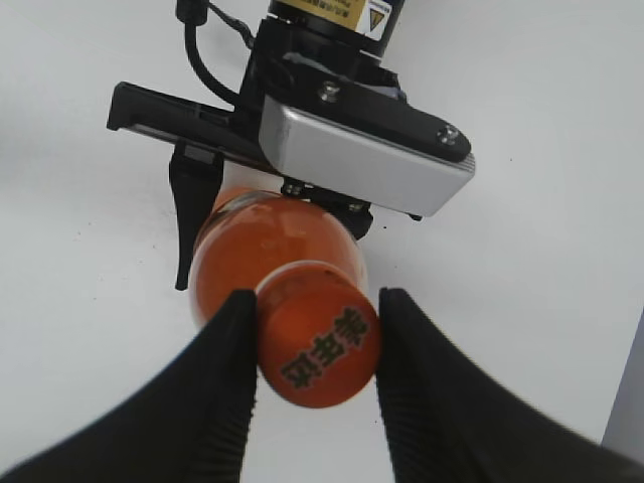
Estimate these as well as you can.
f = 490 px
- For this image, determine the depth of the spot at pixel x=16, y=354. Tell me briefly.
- The depth is 31.0 centimetres.
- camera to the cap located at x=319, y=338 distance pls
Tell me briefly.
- The cap located at x=319, y=338 sits about 10.9 centimetres away.
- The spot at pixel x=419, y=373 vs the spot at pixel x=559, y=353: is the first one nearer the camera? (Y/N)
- Y
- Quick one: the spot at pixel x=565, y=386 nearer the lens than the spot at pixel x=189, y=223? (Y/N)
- N
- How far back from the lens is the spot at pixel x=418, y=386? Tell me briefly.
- Estimated at 8.1 centimetres.
